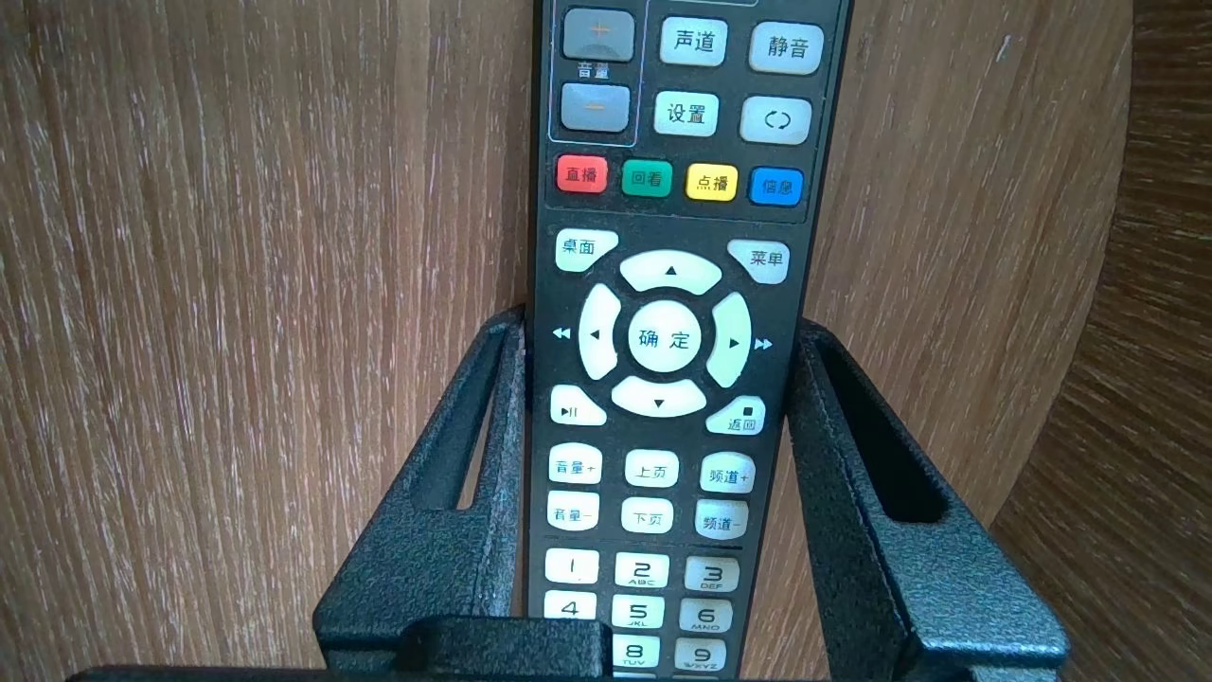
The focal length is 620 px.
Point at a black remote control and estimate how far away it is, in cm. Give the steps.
Position in the image: (663, 342)
Opposite edges: (529, 333), (792, 339)
Size in the image = √((792 − 529)² + (339 − 333)²) = 263 px
Physical size ≈ 4.4 cm
Depth = focal length × physical size ÷ size in the image = 620 × 4.4 ÷ 263 = 10.4 cm
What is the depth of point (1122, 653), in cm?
12.0
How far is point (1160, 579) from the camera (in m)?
0.12
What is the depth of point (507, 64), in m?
0.11
